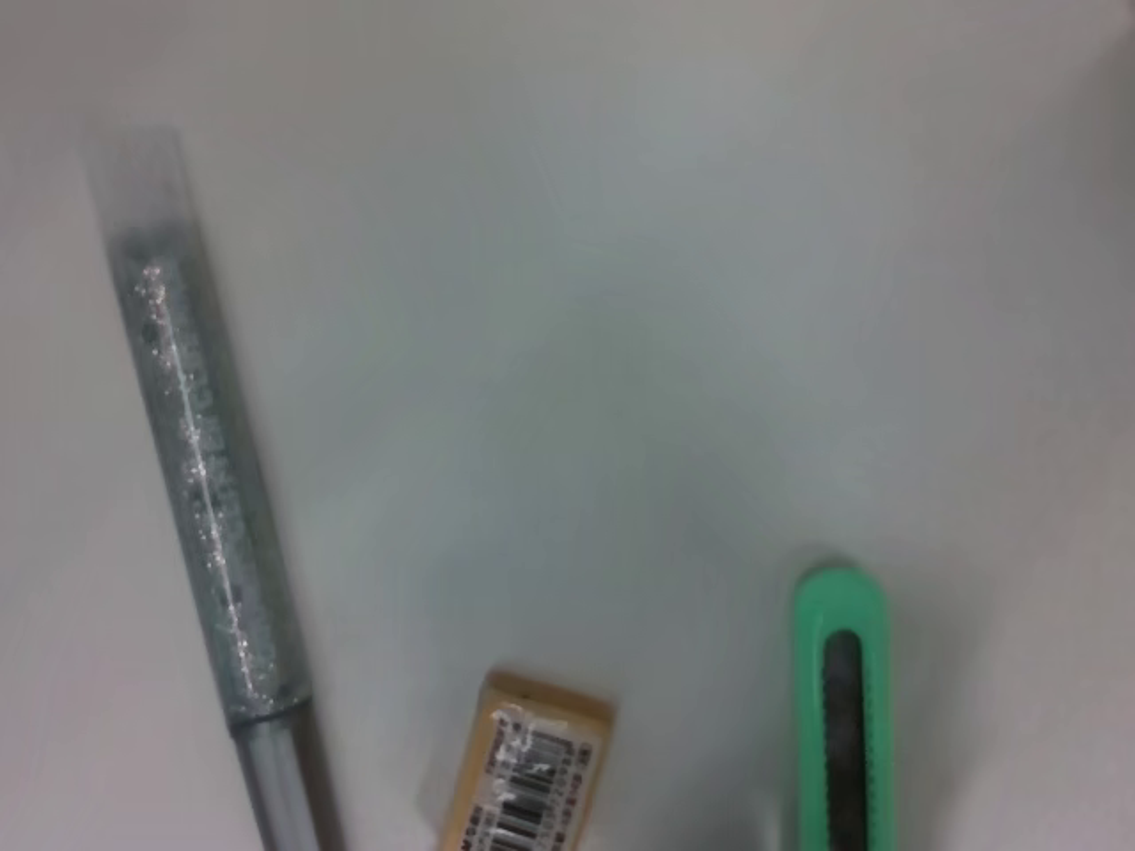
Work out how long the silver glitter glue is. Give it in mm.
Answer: 98
